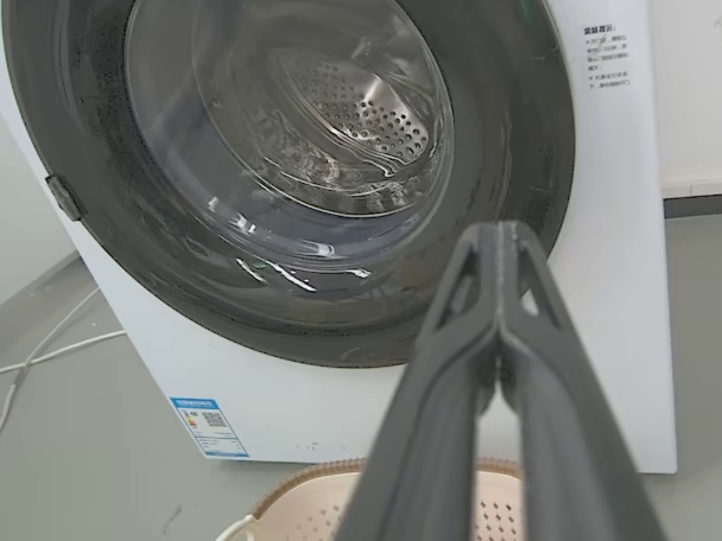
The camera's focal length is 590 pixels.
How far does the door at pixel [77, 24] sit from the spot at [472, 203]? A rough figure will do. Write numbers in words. three hundred fifty-nine millimetres
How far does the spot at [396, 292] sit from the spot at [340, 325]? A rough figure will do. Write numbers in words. seventy-three millimetres
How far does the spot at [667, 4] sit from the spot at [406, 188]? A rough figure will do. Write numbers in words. six hundred eighteen millimetres
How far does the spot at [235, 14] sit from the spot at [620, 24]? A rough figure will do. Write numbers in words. three hundred twenty-two millimetres
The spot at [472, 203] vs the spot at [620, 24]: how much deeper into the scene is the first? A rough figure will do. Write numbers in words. one hundred four millimetres
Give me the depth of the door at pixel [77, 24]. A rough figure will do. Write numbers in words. five hundred twenty millimetres
